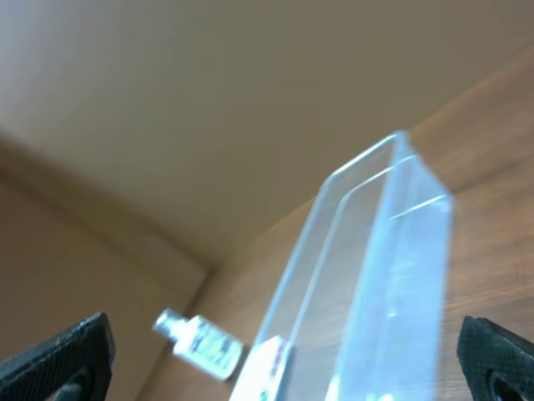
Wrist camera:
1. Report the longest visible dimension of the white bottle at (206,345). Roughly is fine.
About 5 inches.
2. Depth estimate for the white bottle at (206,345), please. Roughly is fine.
About 21 inches.
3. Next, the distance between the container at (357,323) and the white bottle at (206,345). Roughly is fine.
About 15 inches.
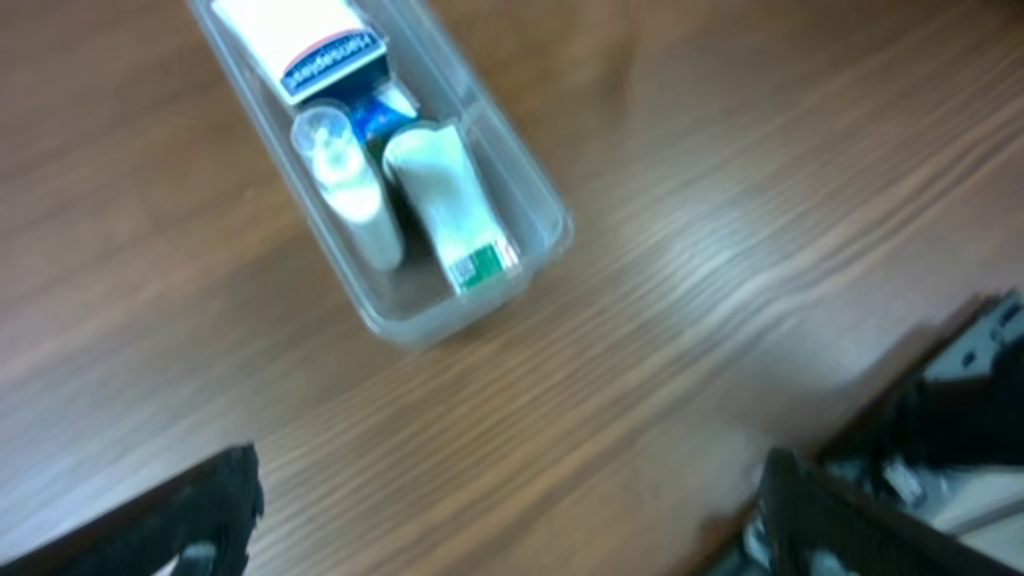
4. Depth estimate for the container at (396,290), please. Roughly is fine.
About 15 inches.
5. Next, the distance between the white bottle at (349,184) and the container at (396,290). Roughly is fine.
About 4 inches.
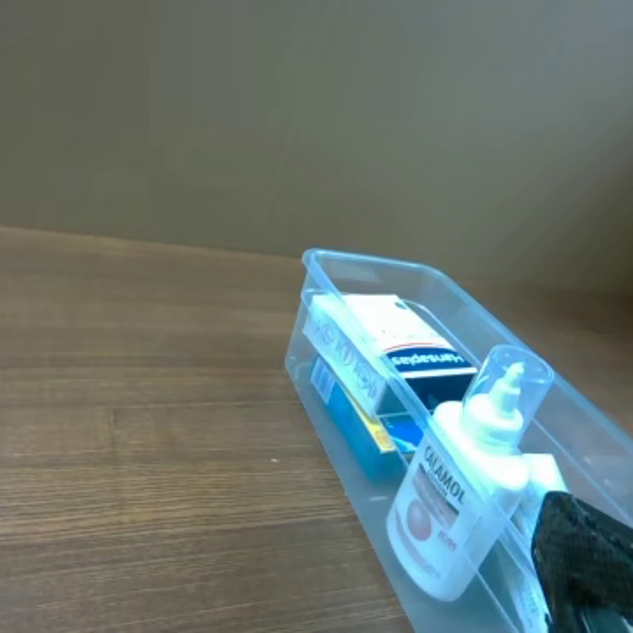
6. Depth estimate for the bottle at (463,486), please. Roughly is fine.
About 10 inches.
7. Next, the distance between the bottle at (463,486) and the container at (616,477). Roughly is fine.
About 5 inches.
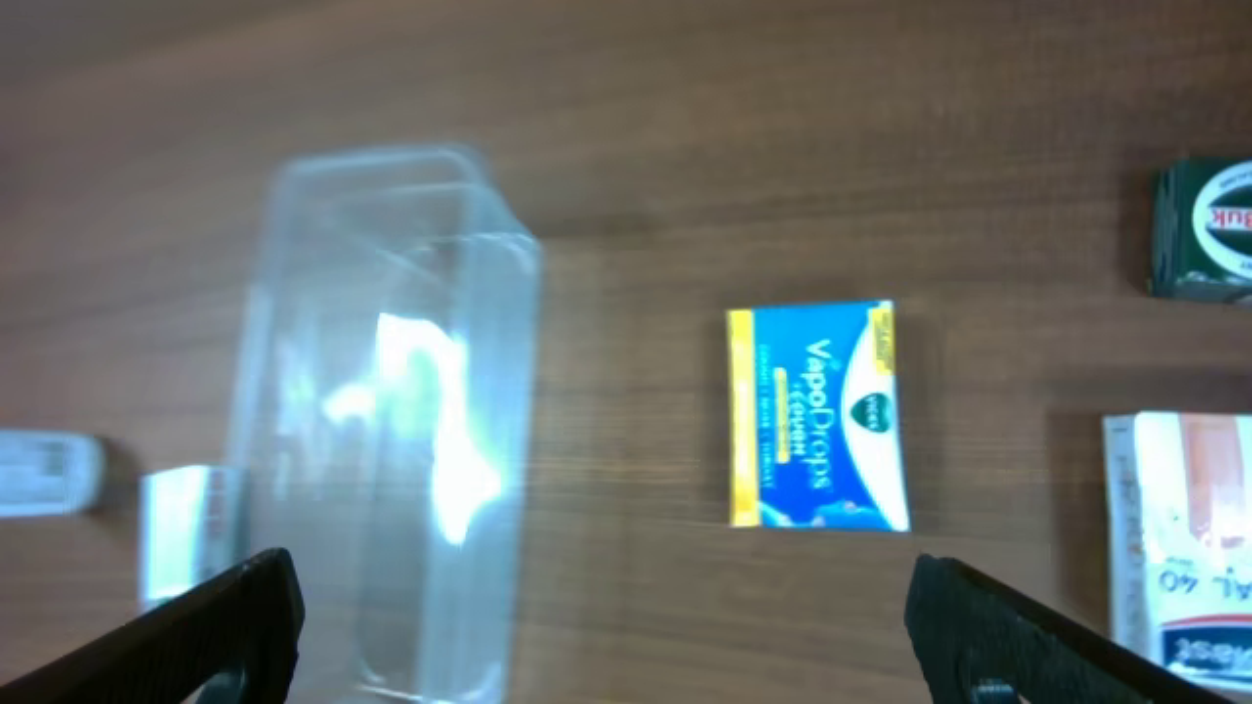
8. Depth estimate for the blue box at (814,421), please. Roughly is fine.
About 12 inches.
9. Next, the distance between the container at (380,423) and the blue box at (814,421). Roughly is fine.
About 11 inches.
